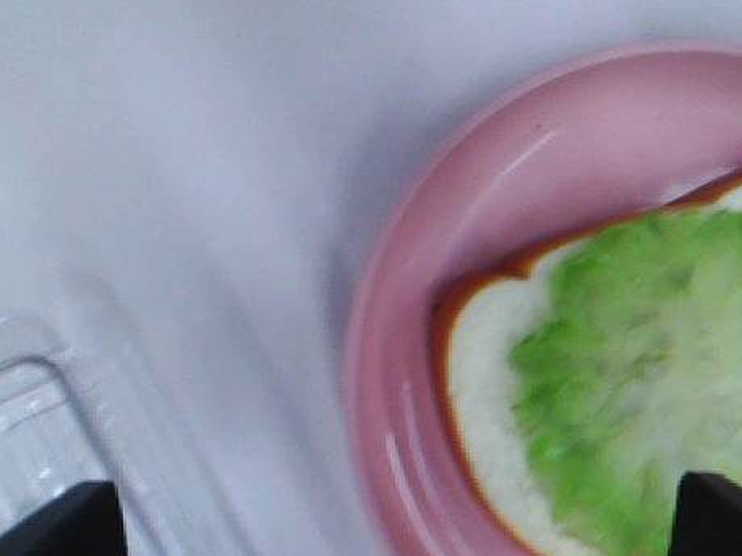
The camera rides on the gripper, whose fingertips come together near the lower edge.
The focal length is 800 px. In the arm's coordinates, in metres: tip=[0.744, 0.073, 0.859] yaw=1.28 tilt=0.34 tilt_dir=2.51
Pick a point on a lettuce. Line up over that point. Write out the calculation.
Lettuce: at (710, 373)
Spot straight below the gripper: (347, 422)
Offset right in the image ≈ 0.104 m
Offset up in the image ≈ 0.014 m
Image right, in the arm's axes = (cos(yaw), sin(yaw)) = (cos(1.28), sin(1.28)) = (0.287, 0.958)
Image up, in the arm's axes = (-sin(yaw), cos(yaw)) = (-0.958, 0.287)
Move = offset right * image right + offset up * image up = 0.104 * (0.287, 0.958) + 0.014 * (-0.958, 0.287) = (0.016, 0.104) m
Target = tip + move = (0.744, 0.073) + (0.016, 0.104) = (0.760, 0.177) m
Distance to move = sqrt(0.016^2 + 0.104^2) = 0.105 m
Already lined up (within 0.02 m)? 0.105 >= 0.02, so no
